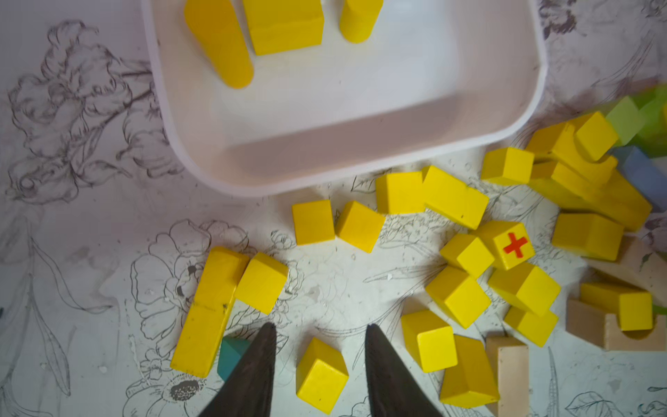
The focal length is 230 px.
From the camera, how far is the spot at pixel (551, 394) (mm)? -> The spot at pixel (551, 394) sits 221mm from the camera.
Determine the distance from the spot at pixel (395, 243) to the spot at pixel (145, 58). Report lengths in mm. -> In the real scene, the spot at pixel (395, 243) and the spot at pixel (145, 58) are separated by 262mm, point to point.
Quick one: depth of the spot at pixel (145, 58) (mm)? -> The depth at the spot at pixel (145, 58) is 198mm.
From the camera, how far is the spot at pixel (395, 243) (mm)? -> Measured from the camera, the spot at pixel (395, 243) is 211mm away.
Distance from the spot at pixel (115, 61) to the spot at pixel (323, 292) (mm)? -> The straight-line distance between the spot at pixel (323, 292) and the spot at pixel (115, 61) is 254mm.
distance camera the spot at pixel (323, 292)
Report lengths in mm. -> The spot at pixel (323, 292) sits 205mm from the camera.
How much distance lies between the spot at pixel (105, 393) and the spot at pixel (551, 394), point to point (mm)? -> The Euclidean distance from the spot at pixel (105, 393) to the spot at pixel (551, 394) measures 394mm.
Let me know the depth of the spot at pixel (115, 61). Report lengths in mm. -> The depth at the spot at pixel (115, 61) is 196mm.
